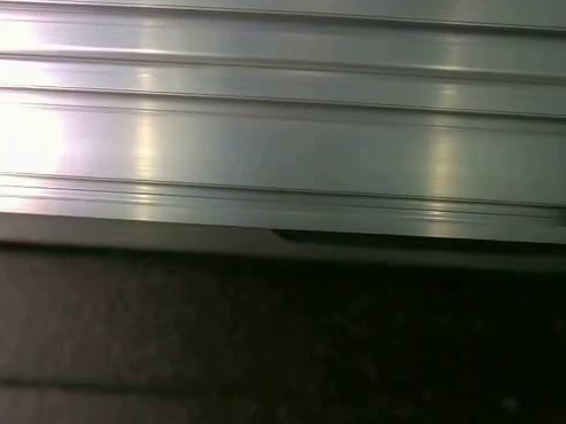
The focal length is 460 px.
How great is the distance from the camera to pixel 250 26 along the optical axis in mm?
193

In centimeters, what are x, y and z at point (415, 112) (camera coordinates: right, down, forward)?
(5.8, -4.3, 20.0)

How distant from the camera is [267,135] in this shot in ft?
0.662

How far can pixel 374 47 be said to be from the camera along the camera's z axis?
0.636ft

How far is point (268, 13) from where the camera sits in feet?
0.630

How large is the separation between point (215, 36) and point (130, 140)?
0.061 meters

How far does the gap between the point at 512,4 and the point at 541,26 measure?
15 mm

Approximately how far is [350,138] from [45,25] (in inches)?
5.71

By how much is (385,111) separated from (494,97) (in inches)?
1.80

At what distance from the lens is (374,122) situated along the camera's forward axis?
0.200 meters

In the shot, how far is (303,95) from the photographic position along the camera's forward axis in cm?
19.7

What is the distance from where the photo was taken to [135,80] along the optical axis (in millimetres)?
196

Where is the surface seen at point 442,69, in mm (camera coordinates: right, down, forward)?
(68, -61, 194)

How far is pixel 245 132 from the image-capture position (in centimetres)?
20.2

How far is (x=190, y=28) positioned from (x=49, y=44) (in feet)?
0.210

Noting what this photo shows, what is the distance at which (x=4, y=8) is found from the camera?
19.2 cm

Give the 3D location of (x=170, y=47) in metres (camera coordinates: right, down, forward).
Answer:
(-0.050, -0.072, 0.194)

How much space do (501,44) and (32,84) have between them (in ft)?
0.675
